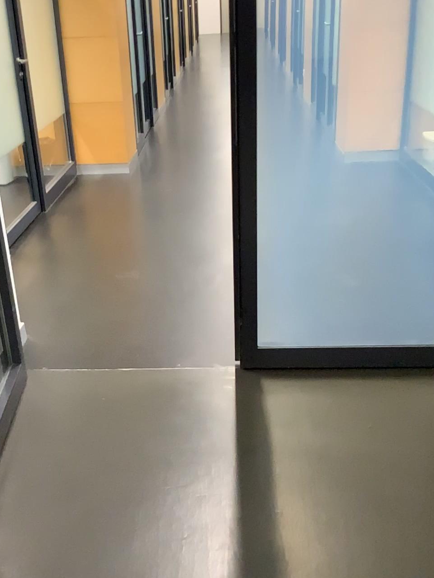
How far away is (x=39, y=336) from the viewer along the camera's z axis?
313 cm

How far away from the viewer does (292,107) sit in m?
2.45

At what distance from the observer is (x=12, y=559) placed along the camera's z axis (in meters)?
1.88

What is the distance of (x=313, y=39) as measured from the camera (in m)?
2.37

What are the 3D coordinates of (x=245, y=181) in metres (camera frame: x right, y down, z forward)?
(0.10, -0.38, 2.53)

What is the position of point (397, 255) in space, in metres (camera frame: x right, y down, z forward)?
(0.66, -0.12, 2.64)

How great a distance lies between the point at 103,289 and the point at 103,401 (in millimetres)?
1088

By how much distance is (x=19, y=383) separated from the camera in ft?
8.76

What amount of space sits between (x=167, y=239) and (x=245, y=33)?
2.12 meters

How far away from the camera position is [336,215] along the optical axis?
2.59 m

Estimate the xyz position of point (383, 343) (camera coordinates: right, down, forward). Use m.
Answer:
(0.65, 0.21, 2.82)

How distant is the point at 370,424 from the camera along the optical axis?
8.12ft

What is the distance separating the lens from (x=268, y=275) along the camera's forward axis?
265cm

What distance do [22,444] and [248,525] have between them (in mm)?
851

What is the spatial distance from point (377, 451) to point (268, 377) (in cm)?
57

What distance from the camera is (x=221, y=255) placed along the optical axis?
13.3 feet

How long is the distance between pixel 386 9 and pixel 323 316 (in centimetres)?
109
